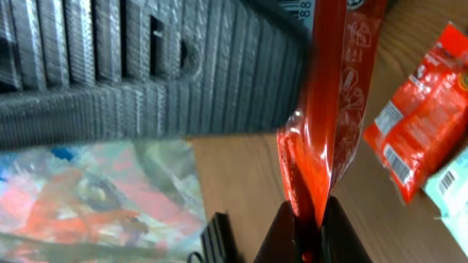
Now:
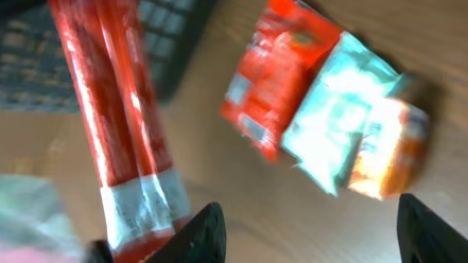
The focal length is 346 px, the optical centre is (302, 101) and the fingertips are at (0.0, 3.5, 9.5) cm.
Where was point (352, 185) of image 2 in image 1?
out of view
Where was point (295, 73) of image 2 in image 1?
[457, 119]
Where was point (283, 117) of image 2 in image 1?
[433, 161]
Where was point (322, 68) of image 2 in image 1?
out of view
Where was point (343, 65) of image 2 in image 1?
out of view
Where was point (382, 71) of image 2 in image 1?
out of view
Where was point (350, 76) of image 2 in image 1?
out of view
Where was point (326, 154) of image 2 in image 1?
out of view
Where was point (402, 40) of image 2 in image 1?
out of view
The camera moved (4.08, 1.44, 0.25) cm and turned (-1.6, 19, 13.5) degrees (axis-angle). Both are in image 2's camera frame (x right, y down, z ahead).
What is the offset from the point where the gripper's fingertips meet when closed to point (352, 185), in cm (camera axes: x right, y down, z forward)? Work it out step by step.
Same point in image 1: out of view, so can't triangulate
Depth by eye ≈ 25.9 cm
Right of the camera = (x - centre x) × depth / focal length = (352 - 302) × 25.9 / 346 = 3.7 cm
Down from the camera = (y - centre y) × depth / focal length = (185 - 101) × 25.9 / 346 = 6.3 cm
Offset = (right, down, depth) - fingertips = (3.7, 6.3, 25.9) - (0.0, 3.5, 9.5) = (3.7, 2.8, 16.4) cm
Between the fingers? no
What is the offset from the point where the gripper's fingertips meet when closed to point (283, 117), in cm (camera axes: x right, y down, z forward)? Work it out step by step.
Same point in image 1: (433, 161)
Lens distortion: small
Corrected for the turn = (433, 161) rotated by (1.6, -19, -13.5) degrees = (322, 130)
Parallax in x = 322 - 283 = 39 px
Pixels from centre = 322 - 302 = 20 px
Depth = (focal length × move right - pixels from centre × move ahead) / parallax = (346 × 4.08 - 20 × 0.25) / 39 = (1411.68 - 5) / 39 = 1406.68 / 39 = 36.1 cm
Right of the camera = (x - centre x) × depth / focal length = (283 - 302) × 36.1 / 346 = -2.0 cm
Down from the camera = (y - centre y) × depth / focal length = (117 - 101) × 36.1 / 346 = 1.7 cm
Offset = (right, down, depth) - fingertips = (-2.0, 1.7, 36.1) - (0.0, 3.5, 9.5) = (-2.0, -1.8, 26.6) cm
Between the fingers? no
